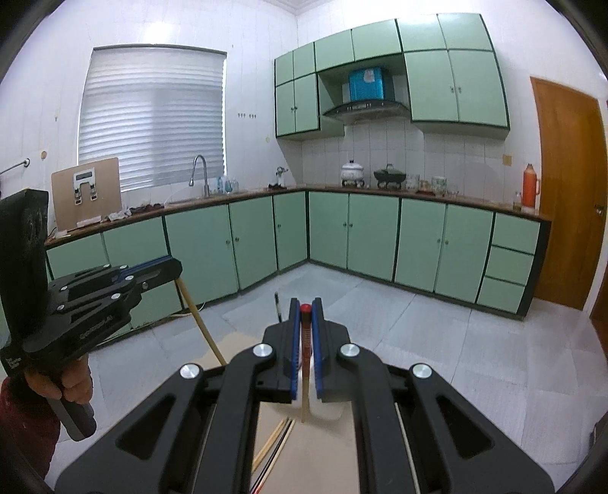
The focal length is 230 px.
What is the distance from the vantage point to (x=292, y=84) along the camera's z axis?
6.674 feet

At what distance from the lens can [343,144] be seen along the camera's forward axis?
92.70 inches

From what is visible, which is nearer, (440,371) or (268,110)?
(440,371)

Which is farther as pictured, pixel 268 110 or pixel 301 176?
pixel 301 176

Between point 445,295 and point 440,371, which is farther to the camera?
point 445,295

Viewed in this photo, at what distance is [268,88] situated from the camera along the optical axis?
2.162 metres

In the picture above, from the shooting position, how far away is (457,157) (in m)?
1.599

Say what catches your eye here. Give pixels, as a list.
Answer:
- dark chopstick [277,306]
- beige table [323,456]
- red-topped chopstick [304,365]

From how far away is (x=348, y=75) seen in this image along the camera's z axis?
1.819 m

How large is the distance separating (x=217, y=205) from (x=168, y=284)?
645 mm

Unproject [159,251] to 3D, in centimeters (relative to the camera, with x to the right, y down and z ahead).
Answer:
(-94.1, 1.6, 128.8)

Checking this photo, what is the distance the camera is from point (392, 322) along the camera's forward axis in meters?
1.404

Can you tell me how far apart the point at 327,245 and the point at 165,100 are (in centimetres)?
205.9

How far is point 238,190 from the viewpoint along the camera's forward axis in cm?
217.8

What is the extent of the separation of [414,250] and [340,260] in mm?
728

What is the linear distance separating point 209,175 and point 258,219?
695 millimetres

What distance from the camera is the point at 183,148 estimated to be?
67.36 inches

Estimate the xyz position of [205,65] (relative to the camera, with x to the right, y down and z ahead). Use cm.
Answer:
(-96.9, -178.0, 157.6)
